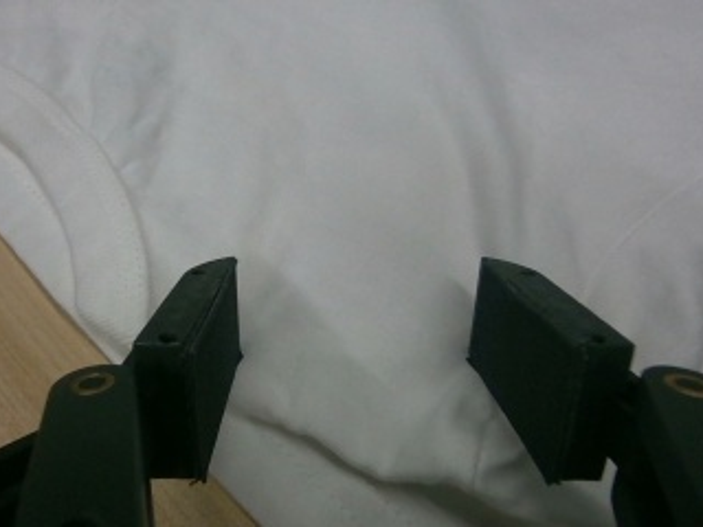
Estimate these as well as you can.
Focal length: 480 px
Tell me the distance from the viewpoint to point (671, 121). [cm]
Answer:
14.7 cm
Let me know the depth of point (126, 187). [cm]
Answer:
12.7 cm
which one closer to camera, point (348, 339) or point (159, 91)?
Answer:
Point (348, 339)
